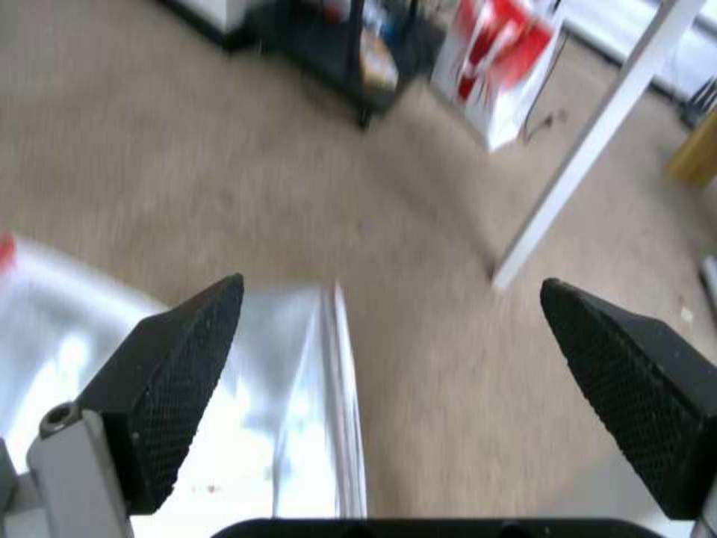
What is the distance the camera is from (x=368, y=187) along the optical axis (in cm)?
82.3

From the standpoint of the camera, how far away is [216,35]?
91.3cm

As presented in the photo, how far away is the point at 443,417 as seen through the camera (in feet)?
1.853

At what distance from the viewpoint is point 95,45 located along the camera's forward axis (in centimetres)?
79.2

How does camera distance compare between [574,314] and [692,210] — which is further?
[692,210]

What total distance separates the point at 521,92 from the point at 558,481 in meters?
0.800

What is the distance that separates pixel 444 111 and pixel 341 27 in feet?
1.209

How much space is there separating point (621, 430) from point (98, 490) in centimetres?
11.0

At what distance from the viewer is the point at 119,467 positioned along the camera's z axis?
6.6 cm

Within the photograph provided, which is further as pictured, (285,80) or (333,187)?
(285,80)

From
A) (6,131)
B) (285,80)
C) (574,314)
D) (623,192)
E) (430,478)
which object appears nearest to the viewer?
(574,314)

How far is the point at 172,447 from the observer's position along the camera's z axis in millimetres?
77

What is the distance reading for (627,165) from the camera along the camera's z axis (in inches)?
55.40

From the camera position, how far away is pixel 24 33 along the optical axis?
2.432ft

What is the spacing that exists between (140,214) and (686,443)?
687 millimetres

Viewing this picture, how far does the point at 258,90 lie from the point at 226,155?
22.0 centimetres

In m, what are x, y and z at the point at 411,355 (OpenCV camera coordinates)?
(0.089, 0.107, 0.616)

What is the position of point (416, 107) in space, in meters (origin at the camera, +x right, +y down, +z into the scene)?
(0.172, -0.373, 1.091)

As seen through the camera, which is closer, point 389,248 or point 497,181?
point 389,248

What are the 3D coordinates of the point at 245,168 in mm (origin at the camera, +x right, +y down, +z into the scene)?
(-232, -157, 734)

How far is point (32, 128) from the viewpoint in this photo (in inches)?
24.50

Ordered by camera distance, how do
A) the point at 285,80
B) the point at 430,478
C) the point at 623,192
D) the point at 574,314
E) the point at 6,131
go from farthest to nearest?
the point at 623,192 → the point at 285,80 → the point at 6,131 → the point at 430,478 → the point at 574,314

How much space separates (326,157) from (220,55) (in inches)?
14.17
